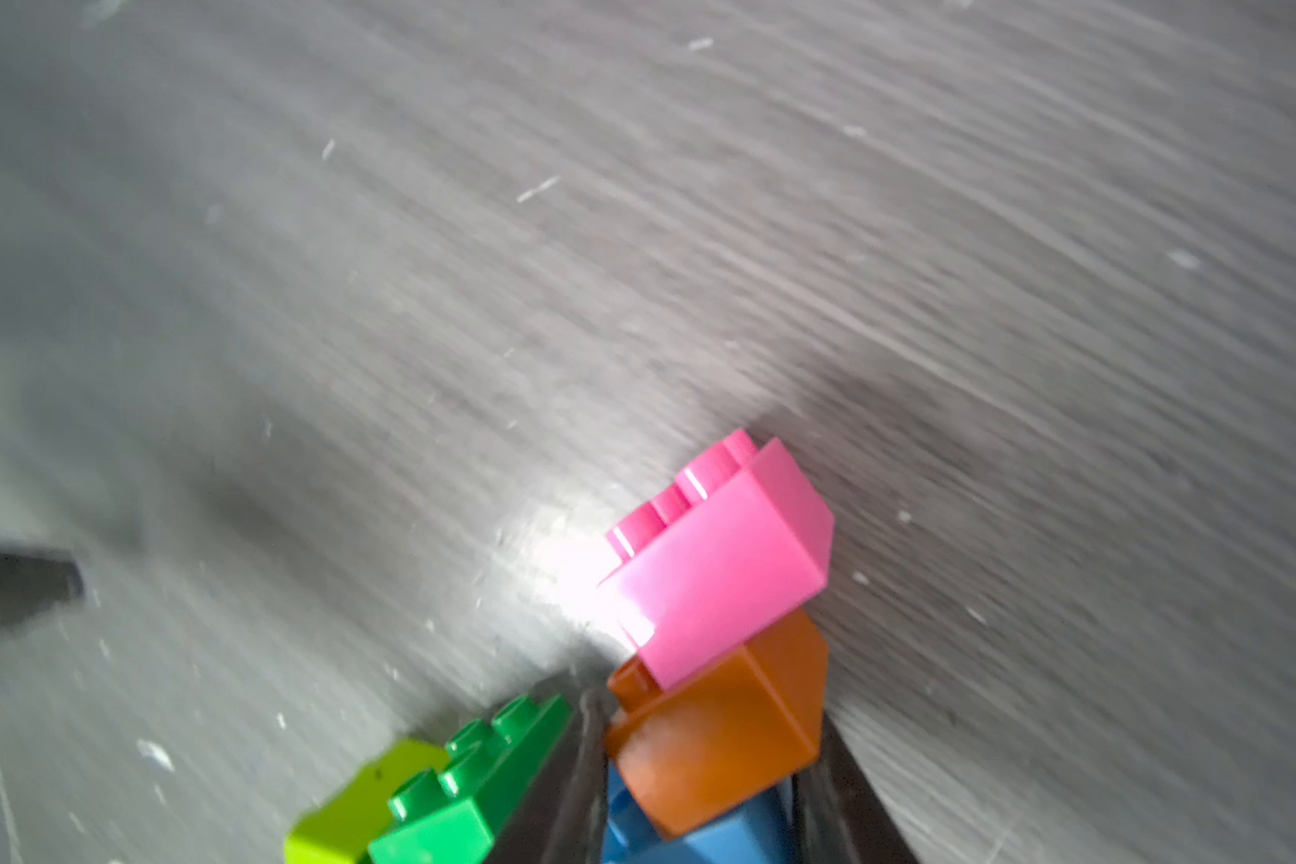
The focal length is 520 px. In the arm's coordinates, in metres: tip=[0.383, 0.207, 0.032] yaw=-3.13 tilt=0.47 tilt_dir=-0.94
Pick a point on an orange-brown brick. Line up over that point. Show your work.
Orange-brown brick: pixel (720, 739)
Spot straight below the gripper: (716, 723)
Offset right in the picture ~ 0.005 m
Offset up in the picture ~ 0.008 m (measured in the arm's xy plane; from this camera angle, the point appears below the landing spot)
Picture right, in the arm's axes = (cos(yaw), sin(yaw)) = (cos(-3.13), sin(-3.13)) = (-1.000, -0.012)
Picture up, in the arm's axes = (-sin(yaw), cos(yaw)) = (0.012, -1.000)
Move = offset right * picture right + offset up * picture up = 0.005 * (-1.000, -0.012) + 0.008 * (0.012, -1.000) = (-0.005, -0.008) m
New position = tip + move = (0.383, 0.207) + (-0.005, -0.008) = (0.378, 0.199) m
Length of the move = sqrt((-0.005)**2 + (-0.008)**2) = 0.009 m
Already lined up (within 0.02 m)? 0.009 < 0.02, so yes
